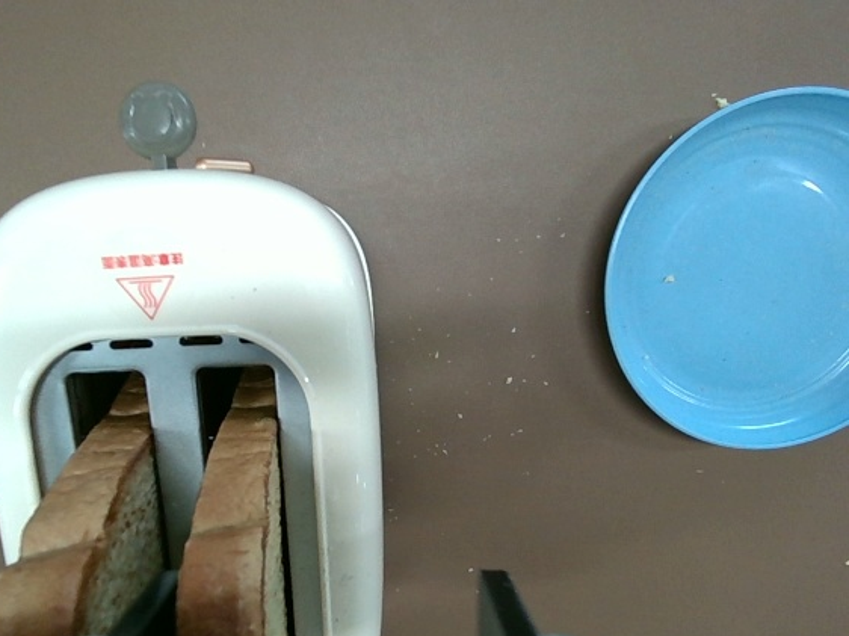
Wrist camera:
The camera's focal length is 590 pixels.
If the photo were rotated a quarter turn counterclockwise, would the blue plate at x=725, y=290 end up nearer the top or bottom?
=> Top
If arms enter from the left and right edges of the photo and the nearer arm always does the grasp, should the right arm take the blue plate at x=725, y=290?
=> Yes
